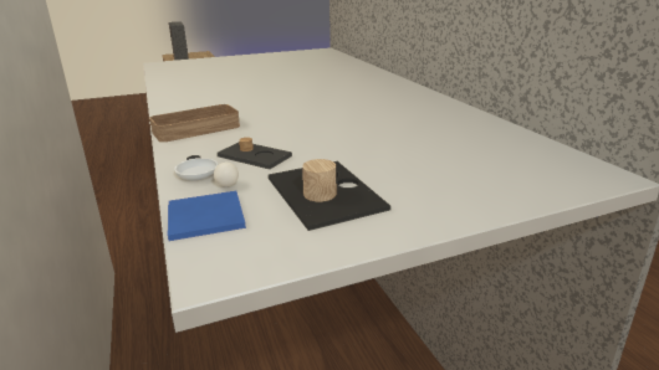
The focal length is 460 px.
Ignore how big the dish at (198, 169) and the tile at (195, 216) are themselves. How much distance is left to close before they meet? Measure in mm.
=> Approx. 66 mm.
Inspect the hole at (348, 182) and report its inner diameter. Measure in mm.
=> Approx. 34 mm.
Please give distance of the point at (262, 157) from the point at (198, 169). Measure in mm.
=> Approx. 117 mm.
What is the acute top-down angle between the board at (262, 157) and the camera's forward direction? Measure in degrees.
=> Approx. 59 degrees.
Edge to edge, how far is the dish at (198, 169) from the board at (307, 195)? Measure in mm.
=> Approx. 90 mm.
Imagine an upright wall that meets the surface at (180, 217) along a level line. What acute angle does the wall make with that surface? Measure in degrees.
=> Approx. 90 degrees.
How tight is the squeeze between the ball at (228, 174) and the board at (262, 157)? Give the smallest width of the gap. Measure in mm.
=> Approx. 64 mm.
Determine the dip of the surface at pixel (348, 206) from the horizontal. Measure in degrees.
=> Approx. 0 degrees.
